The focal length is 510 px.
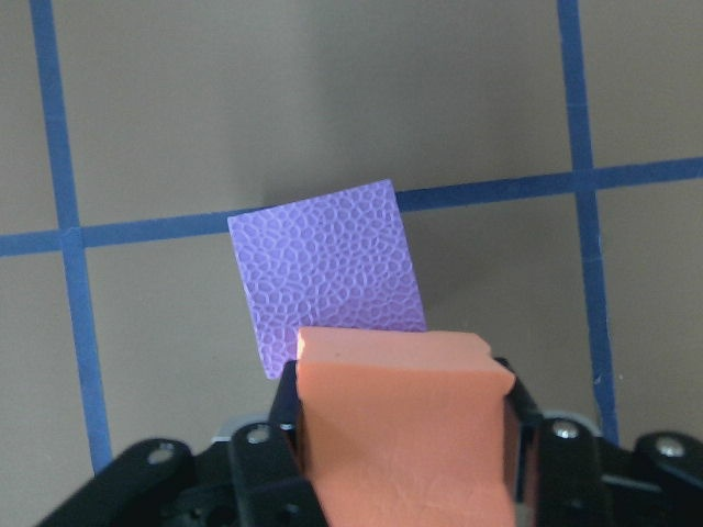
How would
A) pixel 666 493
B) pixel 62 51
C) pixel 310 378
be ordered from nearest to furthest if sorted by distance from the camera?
pixel 666 493
pixel 310 378
pixel 62 51

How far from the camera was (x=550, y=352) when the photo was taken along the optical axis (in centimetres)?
24.4

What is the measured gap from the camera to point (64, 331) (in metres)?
0.238

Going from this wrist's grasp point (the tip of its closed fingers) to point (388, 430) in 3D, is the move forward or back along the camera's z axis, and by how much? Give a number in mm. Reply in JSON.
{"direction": "back", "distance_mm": 33}

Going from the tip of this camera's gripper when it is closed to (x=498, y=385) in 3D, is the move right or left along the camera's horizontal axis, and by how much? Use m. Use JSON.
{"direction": "right", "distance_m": 0.023}

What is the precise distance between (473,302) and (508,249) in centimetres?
3.0

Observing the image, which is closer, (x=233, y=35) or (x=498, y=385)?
(x=498, y=385)

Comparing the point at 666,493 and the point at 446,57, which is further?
the point at 446,57

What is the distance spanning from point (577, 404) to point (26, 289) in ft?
0.868

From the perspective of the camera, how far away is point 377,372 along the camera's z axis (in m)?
0.127

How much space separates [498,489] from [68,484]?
0.695 feet

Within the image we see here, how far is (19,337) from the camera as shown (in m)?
0.238

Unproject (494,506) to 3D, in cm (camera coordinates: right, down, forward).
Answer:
(3.4, 6.1, 12.8)

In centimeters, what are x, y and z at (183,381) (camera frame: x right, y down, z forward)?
(-8.3, 5.6, 24.1)

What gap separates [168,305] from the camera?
0.785ft

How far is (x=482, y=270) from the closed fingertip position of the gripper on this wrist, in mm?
101

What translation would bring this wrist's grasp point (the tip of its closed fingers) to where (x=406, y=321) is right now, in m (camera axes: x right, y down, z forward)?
(0.005, -0.018, 0.022)

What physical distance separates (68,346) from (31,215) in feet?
0.206

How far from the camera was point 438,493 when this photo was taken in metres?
0.128

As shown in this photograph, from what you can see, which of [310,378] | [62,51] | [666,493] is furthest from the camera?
[62,51]

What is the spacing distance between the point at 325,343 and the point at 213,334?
0.368 ft

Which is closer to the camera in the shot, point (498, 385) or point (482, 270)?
point (498, 385)

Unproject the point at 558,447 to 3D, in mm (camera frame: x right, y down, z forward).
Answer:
(40, 37, 103)

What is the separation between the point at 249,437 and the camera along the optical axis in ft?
0.355

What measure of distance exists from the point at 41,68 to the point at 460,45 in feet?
0.634

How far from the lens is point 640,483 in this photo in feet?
0.327

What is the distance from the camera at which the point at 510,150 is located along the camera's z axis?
24.0cm
